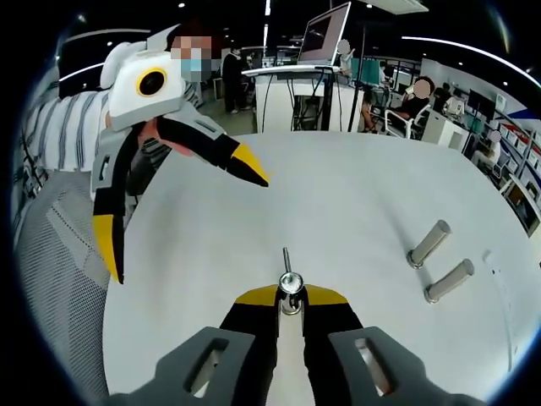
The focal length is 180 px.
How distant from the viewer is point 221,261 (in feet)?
0.574

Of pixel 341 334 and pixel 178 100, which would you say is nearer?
pixel 341 334

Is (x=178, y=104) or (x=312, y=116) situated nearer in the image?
(x=178, y=104)

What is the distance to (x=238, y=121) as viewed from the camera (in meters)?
2.785

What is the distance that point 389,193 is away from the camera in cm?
25.8

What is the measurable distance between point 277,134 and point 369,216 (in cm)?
30.4

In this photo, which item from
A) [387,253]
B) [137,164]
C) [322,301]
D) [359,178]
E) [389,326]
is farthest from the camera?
[137,164]

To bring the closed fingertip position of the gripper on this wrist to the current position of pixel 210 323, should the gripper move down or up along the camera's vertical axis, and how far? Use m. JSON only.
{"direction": "down", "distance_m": 0.041}

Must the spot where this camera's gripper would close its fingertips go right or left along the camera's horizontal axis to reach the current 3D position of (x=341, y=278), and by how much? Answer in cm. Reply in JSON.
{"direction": "right", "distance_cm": 5.6}

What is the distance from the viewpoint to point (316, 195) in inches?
9.83

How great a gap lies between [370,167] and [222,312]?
1.105 ft

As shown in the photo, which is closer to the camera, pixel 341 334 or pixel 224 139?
pixel 341 334

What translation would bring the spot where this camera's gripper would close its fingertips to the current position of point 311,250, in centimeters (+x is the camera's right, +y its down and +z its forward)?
(2.8, -1.6, 6.1)

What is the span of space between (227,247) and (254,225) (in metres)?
0.042

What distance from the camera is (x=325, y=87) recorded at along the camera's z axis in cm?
56.3

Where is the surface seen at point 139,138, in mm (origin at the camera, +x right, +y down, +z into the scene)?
(-144, -70, 129)

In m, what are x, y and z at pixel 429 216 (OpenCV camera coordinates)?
(0.243, 0.014, 0.220)

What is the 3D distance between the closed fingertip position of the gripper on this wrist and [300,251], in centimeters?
6.4

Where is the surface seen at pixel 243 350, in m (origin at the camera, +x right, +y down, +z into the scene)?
(-0.013, 0.047, 0.045)

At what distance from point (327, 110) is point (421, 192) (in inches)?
20.48

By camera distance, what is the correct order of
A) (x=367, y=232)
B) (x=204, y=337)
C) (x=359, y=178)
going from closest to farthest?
(x=204, y=337) < (x=367, y=232) < (x=359, y=178)

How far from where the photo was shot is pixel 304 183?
0.271 m

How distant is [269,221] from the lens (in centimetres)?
21.6

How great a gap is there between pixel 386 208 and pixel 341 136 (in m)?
0.261

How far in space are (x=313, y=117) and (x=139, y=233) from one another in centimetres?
264.2

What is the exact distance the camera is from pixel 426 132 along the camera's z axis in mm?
2219

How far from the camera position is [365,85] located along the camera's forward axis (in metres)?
1.274
